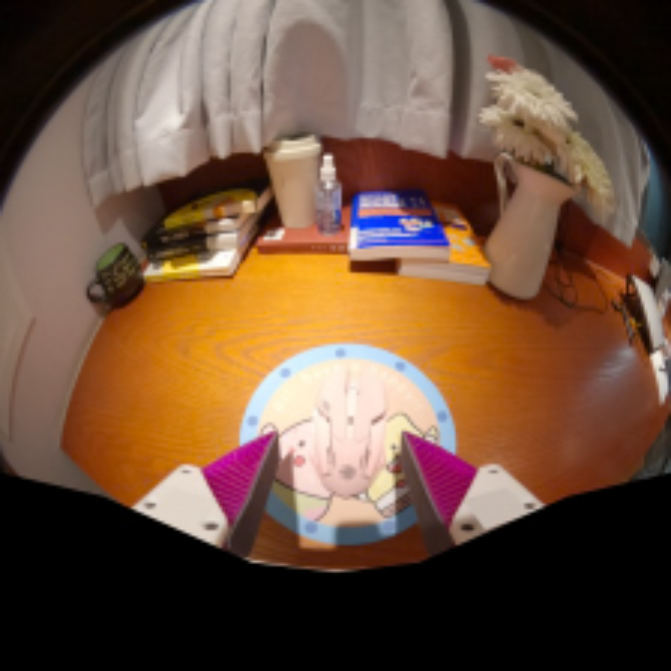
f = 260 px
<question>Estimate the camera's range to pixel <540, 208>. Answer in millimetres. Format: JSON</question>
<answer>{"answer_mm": 242}</answer>
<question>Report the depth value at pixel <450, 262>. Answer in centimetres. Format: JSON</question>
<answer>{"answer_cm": 35.0}</answer>
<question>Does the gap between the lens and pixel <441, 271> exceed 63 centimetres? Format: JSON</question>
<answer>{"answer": false}</answer>
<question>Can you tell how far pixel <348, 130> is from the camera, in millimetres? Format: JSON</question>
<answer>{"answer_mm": 336}</answer>
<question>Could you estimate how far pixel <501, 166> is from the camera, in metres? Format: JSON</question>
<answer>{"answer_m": 0.299}</answer>
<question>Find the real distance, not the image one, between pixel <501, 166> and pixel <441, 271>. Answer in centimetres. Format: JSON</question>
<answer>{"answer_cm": 23.2}</answer>
